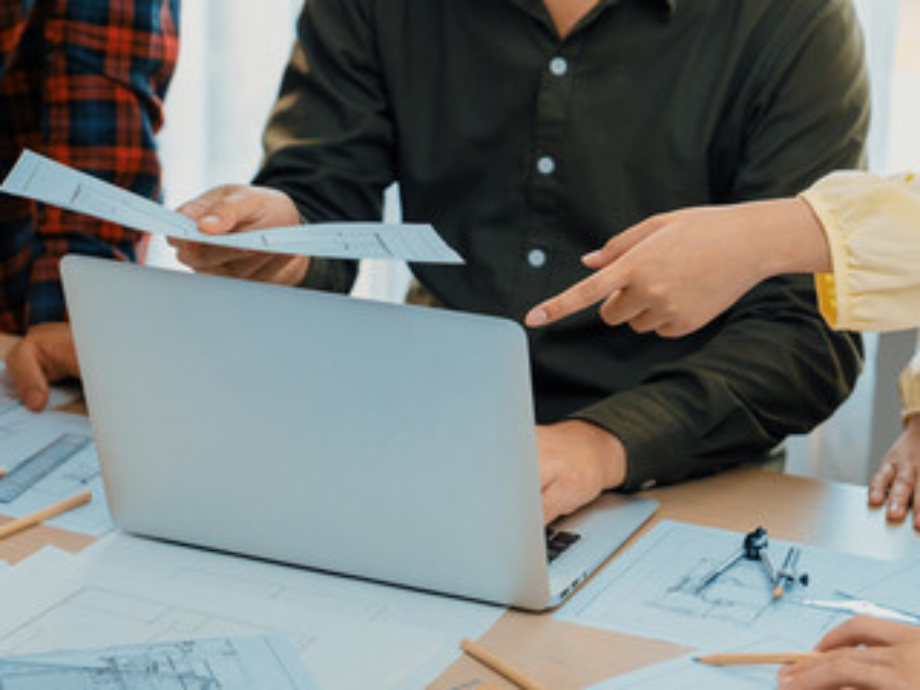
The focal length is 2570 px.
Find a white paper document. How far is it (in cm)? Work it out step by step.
Pixel: (173, 222)
Endpoints: (7, 182), (461, 263)
Apparent size = √((461 − 7)² + (263 − 182)²) = 461 px
Physical size ≈ 27.2 cm
Depth = focal length × physical size / apparent size = 2570 × 27.2 / 461 = 151.6 cm
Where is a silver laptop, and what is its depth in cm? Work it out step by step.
Pixel: (326, 435)
Endpoints: (73, 332), (625, 539)
Apparent size = √((625 − 73)² + (539 − 332)²) = 590 px
Physical size ≈ 36.4 cm
Depth = focal length × physical size / apparent size = 2570 × 36.4 / 590 = 158.6 cm
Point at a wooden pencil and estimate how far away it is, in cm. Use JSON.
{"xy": [7, 530], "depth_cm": 169.9}
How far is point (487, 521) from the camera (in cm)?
155.9
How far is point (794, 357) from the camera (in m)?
1.87
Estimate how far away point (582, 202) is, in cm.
201.5
